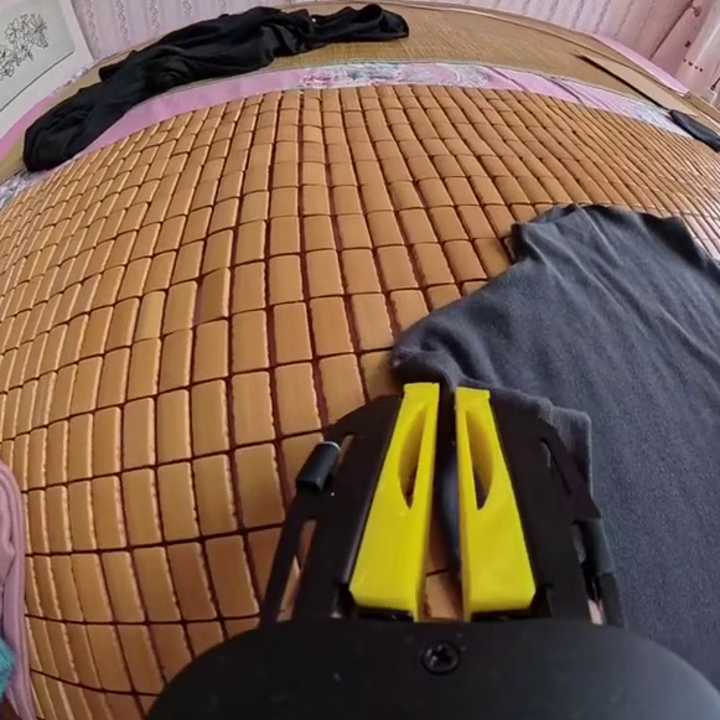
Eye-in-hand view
<question>Which is farther from the spot the photo was taken from, the spot at pixel (672, 392) or the spot at pixel (553, 669)?</question>
<answer>The spot at pixel (672, 392).</answer>
<question>Let me know the depth of the spot at pixel (167, 508).</question>
<answer>153 millimeters.</answer>
<question>How much distance lies between the spot at pixel (514, 130) and the spot at pixel (553, 669), point to point?</question>
<answer>438 millimeters.</answer>
